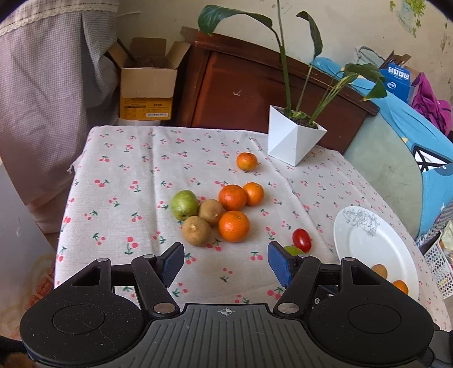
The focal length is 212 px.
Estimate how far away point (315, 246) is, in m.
0.245
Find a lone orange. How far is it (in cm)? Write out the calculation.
Position in the image: (247, 161)
Endpoints: (236, 161), (258, 161)
Span in pixels = 258 - 236 = 22 px
Physical span ≈ 3.3 cm
Distance from the camera = focal length · physical span / span in pixels = 212 · 3.3 / 22 = 31.8 cm
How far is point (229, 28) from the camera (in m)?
0.554
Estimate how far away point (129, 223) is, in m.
0.190
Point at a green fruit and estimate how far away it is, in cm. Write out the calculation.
Position in the image: (184, 203)
Endpoints: (171, 211), (197, 198)
Span in pixels = √((197 - 171)² + (211 - 198)²) = 29 px
Physical span ≈ 2.9 cm
Distance from the camera = focal length · physical span / span in pixels = 212 · 2.9 / 29 = 21.2 cm
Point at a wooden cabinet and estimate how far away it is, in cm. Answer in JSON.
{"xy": [241, 84], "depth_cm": 33.5}
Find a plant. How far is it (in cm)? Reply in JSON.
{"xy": [294, 139], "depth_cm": 33.5}
